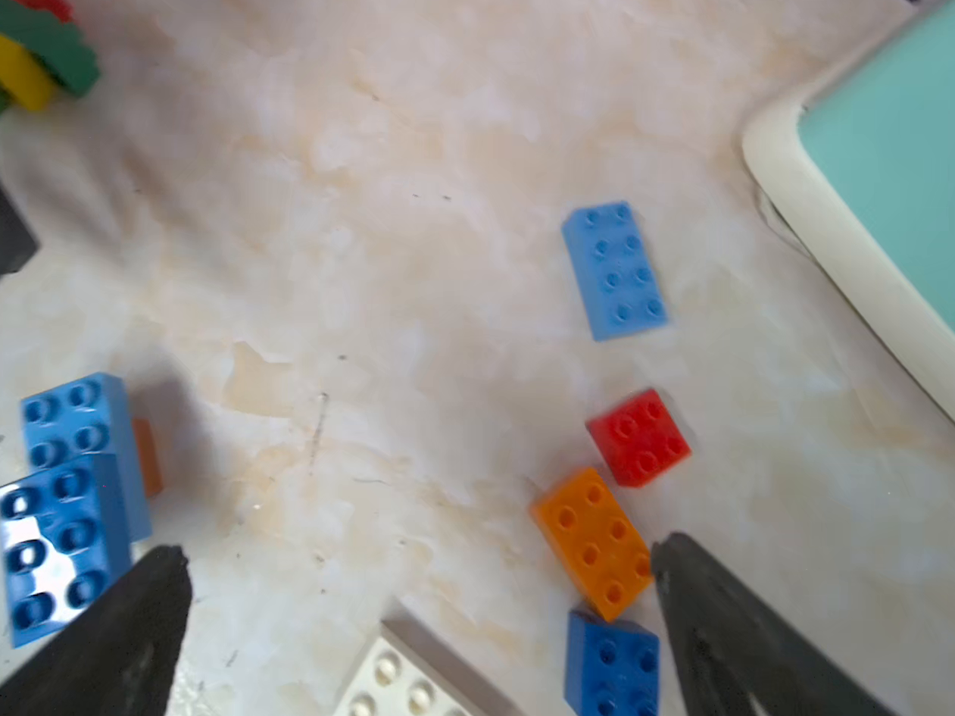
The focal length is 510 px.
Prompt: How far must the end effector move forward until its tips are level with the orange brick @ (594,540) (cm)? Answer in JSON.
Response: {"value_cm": 9}

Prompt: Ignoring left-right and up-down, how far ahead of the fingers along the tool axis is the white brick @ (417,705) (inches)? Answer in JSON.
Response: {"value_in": 2}

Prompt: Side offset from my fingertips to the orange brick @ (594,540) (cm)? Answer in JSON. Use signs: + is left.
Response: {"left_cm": -7}

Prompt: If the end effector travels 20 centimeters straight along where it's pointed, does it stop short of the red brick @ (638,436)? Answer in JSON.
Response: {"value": false}

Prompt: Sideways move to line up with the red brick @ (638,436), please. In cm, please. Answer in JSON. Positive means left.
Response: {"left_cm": -10}

